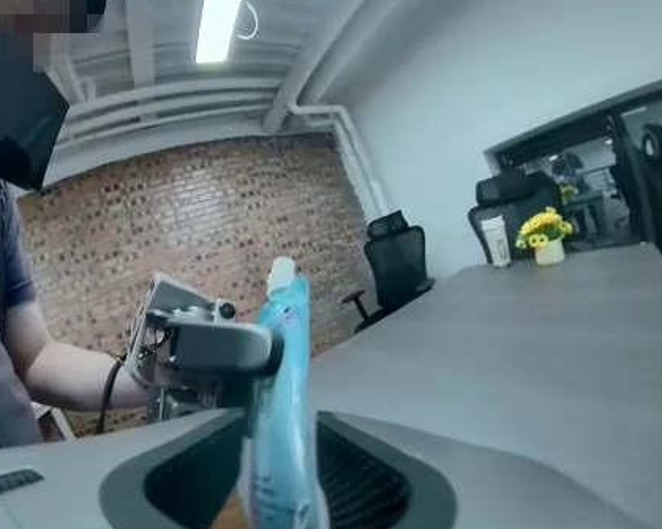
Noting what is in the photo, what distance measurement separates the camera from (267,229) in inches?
79.17

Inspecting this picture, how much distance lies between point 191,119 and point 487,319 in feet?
8.129

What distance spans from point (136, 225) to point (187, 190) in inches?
19.46

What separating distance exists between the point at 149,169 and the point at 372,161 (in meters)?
2.031

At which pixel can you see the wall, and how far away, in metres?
(206, 229), 1.724 metres

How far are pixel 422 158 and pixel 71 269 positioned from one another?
2.872m

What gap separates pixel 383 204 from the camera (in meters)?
2.111

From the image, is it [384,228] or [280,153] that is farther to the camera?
[280,153]

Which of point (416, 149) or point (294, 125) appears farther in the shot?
point (294, 125)

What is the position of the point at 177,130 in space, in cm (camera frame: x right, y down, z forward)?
(-126.9, -121.8, 168.2)

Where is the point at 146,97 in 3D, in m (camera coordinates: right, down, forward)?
(-1.192, -1.210, 1.168)

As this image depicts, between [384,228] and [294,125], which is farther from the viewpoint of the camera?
[294,125]

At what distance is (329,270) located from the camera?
2.282 m

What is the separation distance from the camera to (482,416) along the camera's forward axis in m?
0.270

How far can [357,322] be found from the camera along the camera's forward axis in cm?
236.7

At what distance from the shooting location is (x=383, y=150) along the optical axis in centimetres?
219.8

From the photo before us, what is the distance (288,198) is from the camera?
2.172 meters

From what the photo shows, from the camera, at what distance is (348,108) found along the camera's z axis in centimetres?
232.8
